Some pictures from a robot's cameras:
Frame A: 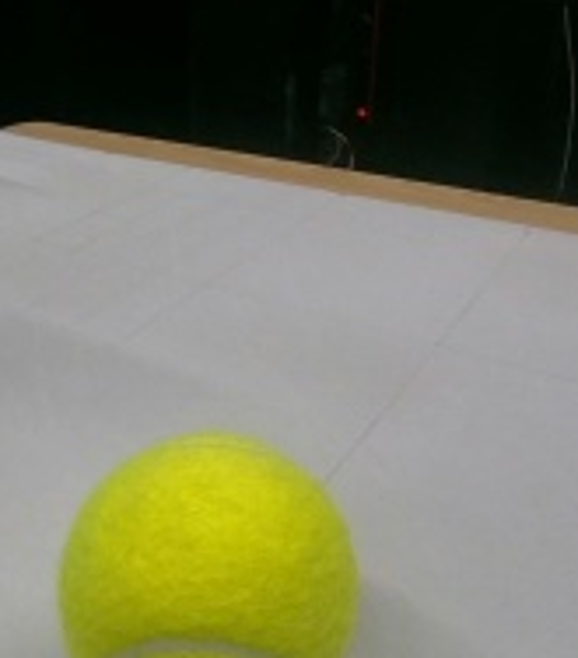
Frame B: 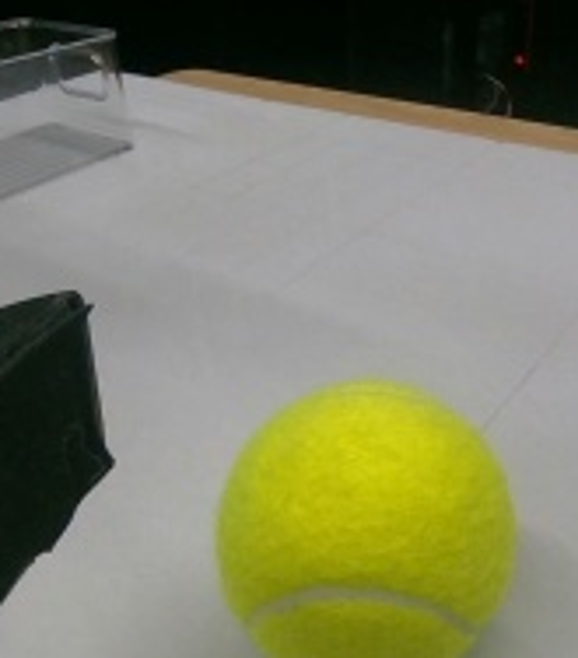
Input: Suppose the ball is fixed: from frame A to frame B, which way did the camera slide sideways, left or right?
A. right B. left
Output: B
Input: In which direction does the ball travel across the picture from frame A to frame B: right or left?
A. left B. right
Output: B
